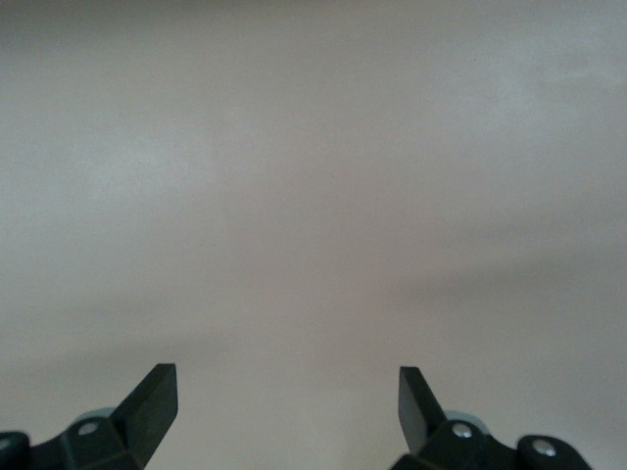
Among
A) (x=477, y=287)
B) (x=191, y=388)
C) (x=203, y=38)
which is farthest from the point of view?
(x=191, y=388)

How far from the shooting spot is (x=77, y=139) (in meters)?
0.54

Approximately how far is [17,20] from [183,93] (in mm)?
246

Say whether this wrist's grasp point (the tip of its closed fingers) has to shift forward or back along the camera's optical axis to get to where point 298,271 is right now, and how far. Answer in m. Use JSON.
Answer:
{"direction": "forward", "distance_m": 0.393}

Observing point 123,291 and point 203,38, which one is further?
point 123,291

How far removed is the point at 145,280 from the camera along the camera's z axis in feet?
1.86

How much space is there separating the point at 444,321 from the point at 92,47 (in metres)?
0.63

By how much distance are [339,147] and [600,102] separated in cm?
35.6

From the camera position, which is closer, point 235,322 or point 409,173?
point 409,173

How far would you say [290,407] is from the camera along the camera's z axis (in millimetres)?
590

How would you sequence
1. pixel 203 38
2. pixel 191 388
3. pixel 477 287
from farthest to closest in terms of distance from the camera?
pixel 191 388, pixel 477 287, pixel 203 38

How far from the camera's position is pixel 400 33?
50.4 cm

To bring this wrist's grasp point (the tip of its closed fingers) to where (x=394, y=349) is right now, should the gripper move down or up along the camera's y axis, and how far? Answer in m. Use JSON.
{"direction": "down", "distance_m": 0.110}

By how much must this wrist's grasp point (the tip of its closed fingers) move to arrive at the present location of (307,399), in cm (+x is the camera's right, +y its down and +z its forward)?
(-0.3, 19.4, 42.3)

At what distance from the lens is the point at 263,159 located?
535mm

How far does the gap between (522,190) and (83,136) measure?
2.060ft

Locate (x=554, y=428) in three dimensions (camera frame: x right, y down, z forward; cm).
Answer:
(36.4, 29.4, 57.5)

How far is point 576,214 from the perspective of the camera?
0.53 metres

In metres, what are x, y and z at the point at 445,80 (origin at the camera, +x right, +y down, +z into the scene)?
(0.175, -0.211, 0.511)

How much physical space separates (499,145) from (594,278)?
23.9 cm

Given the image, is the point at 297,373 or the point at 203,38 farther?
the point at 297,373

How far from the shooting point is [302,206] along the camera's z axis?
0.54 meters

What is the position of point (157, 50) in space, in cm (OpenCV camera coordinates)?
(-21.9, -25.6, 51.7)

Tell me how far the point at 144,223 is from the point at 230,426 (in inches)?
13.57

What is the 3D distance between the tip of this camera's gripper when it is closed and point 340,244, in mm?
391

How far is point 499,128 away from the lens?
20.37 inches

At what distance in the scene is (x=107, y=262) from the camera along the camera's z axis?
56.6cm
